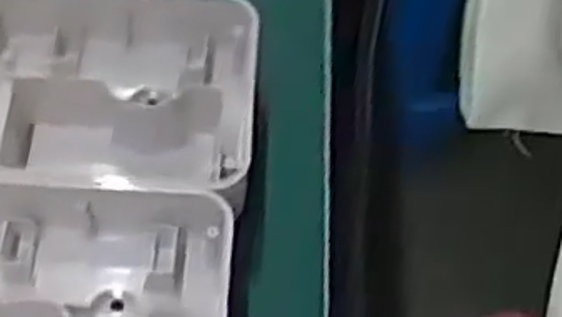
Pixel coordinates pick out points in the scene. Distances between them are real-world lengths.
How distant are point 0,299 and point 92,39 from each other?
0.129 meters

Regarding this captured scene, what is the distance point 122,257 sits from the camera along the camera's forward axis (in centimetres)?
40.7

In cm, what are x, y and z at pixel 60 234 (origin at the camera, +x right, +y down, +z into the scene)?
(-9.1, 3.1, 40.9)

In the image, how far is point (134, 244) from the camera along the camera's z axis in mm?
408

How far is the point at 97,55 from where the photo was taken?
461mm

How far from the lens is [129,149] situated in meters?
0.435

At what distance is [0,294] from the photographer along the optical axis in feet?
1.303

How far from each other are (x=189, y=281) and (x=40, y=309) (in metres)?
0.060

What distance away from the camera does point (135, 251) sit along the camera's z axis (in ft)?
1.338

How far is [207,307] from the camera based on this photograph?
39.8cm

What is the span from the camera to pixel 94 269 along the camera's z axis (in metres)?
0.404

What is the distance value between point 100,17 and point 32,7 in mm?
34

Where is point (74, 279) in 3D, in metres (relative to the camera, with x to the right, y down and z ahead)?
(-0.084, 0.049, 0.402)

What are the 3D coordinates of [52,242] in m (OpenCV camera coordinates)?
(-0.094, 0.035, 0.408)

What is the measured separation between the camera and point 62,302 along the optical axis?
0.398 meters
